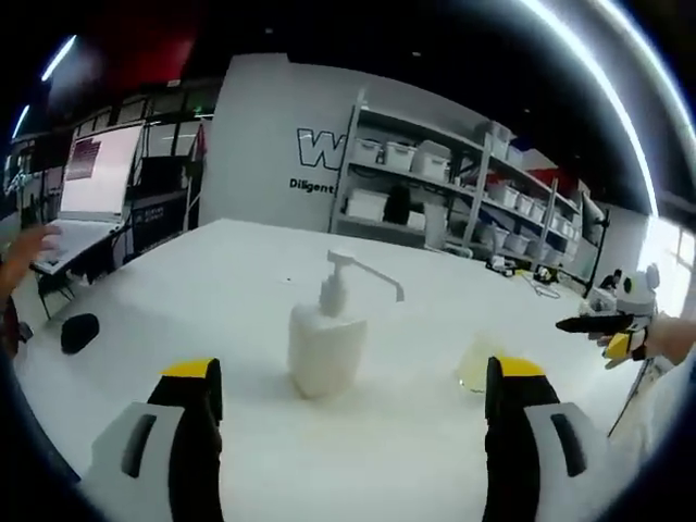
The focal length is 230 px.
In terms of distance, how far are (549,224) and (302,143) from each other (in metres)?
3.542

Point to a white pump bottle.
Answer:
[325,348]

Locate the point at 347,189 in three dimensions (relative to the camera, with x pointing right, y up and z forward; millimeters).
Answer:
(-72, 807, 2497)

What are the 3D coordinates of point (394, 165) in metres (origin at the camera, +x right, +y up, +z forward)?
(0.387, 0.920, 2.052)

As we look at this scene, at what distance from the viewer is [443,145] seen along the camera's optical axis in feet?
7.380

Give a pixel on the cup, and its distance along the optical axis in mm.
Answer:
[476,364], 299 mm

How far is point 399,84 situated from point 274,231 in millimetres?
2431

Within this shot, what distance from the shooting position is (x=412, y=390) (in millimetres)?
301

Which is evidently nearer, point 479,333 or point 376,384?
point 376,384

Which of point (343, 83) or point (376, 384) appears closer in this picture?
point (376, 384)

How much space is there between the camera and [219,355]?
0.930 feet

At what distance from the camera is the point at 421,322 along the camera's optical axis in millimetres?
504

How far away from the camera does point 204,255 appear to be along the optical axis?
0.608m

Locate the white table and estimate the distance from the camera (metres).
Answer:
[218,272], 0.525 metres

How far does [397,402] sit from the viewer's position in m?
0.277

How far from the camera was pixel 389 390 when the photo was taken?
0.976 ft

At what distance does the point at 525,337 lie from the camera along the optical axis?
1.605 ft

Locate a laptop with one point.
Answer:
(82, 185)

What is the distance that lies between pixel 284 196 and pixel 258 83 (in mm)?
1542

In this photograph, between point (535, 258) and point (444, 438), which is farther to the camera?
point (535, 258)

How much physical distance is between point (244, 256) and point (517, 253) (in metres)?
3.210
